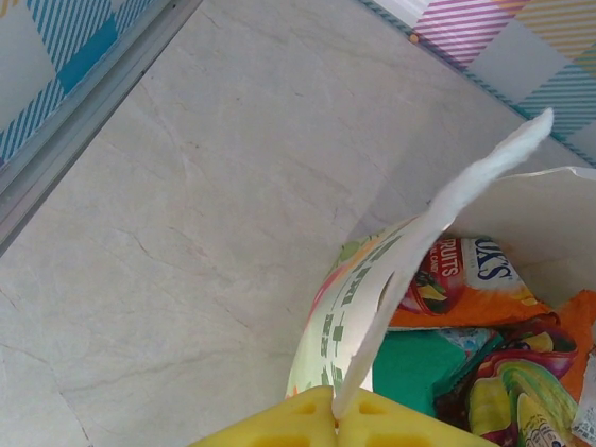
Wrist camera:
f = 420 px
1. Someone wants to drag the teal-green packet near (423,363) to the red-yellow packet near (531,416). Do they drag it right or left in the picture?
Right
2. Is the direct distance between the orange-red packet near (473,281) and the gripper's fingertips at most 40 cm?
Yes
3. In the wrist camera image, which vertical direction is the orange-red packet near (473,281) from the red-yellow packet near (531,416)? Reply with down or up.
Up
4. Using the orange-red packet near (473,281) as the origin, is the teal-green packet near (423,363) up or down along the image's vertical axis?
Down
